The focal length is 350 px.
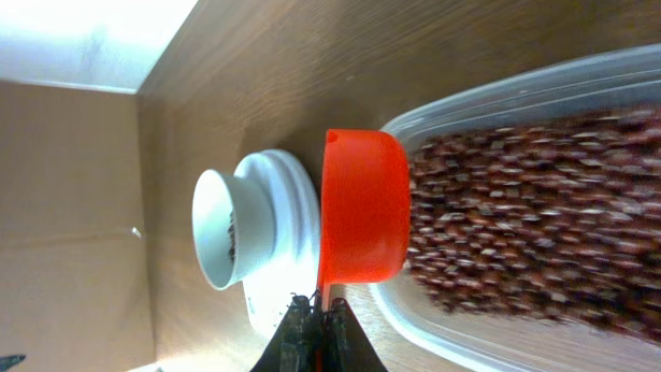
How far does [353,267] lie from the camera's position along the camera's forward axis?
0.116 metres

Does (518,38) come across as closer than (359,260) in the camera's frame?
No

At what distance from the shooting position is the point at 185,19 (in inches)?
26.07

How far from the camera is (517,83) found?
0.431ft

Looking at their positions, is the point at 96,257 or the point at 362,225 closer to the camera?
the point at 362,225

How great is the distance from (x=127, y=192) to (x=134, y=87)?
1.016 feet

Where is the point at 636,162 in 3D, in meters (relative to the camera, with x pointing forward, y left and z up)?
(0.130, -0.114, 0.009)

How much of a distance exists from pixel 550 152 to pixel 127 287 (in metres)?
1.147

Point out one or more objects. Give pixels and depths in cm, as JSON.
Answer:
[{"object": "bean tub", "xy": [501, 91], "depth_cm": 13.6}, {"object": "red scoop", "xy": [360, 210], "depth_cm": 11.5}]

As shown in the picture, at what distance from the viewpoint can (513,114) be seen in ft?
0.484

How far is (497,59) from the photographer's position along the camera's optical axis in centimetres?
20.9

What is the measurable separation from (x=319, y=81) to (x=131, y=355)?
106.4 centimetres

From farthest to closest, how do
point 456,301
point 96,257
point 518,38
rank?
point 96,257, point 518,38, point 456,301

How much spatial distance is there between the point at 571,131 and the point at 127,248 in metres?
1.132

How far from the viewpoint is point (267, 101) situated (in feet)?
1.407

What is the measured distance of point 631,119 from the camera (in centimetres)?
12.9

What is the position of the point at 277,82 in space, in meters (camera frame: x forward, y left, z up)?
(0.406, 0.061, 0.121)

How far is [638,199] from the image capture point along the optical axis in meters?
0.131
